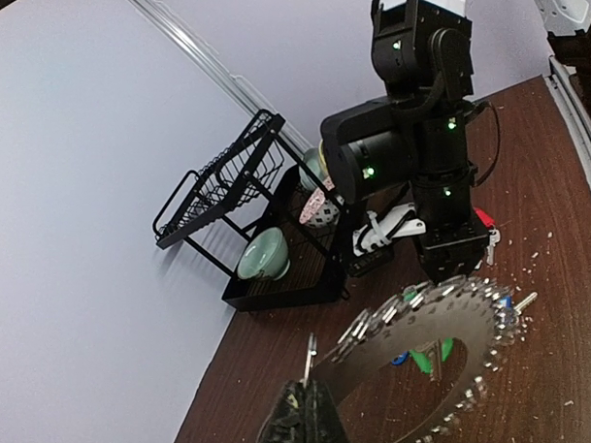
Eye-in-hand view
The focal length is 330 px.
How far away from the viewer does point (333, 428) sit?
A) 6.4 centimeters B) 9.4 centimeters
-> A)
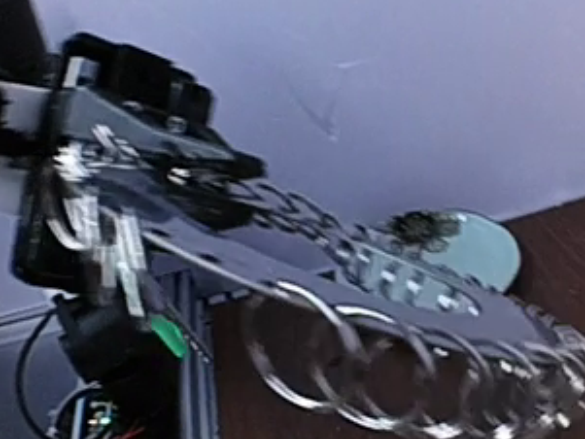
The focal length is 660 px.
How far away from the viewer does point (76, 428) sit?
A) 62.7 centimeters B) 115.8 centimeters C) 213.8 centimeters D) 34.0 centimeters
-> A)
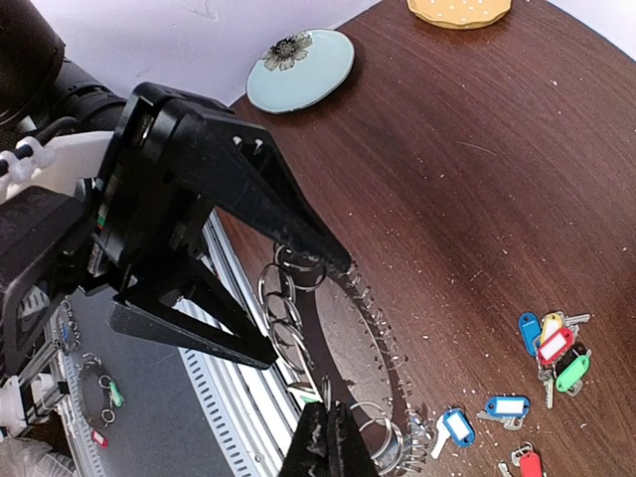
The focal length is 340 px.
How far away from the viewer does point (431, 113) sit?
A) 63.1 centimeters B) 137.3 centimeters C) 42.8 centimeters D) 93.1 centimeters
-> C)
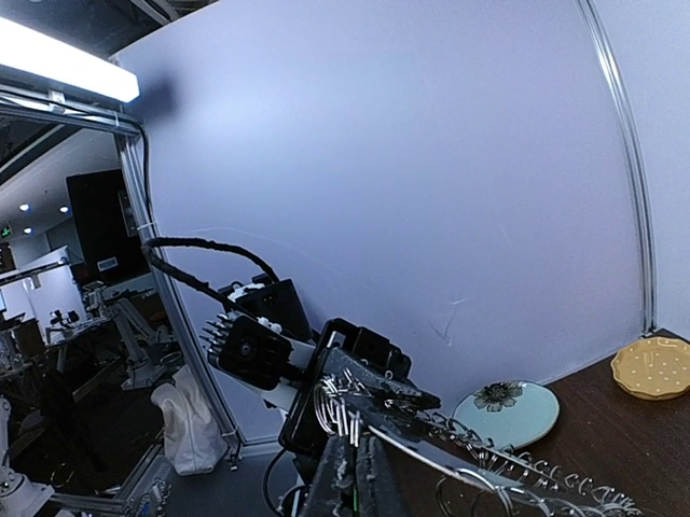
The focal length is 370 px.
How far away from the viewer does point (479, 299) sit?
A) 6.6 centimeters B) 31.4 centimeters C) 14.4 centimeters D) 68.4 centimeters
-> D)
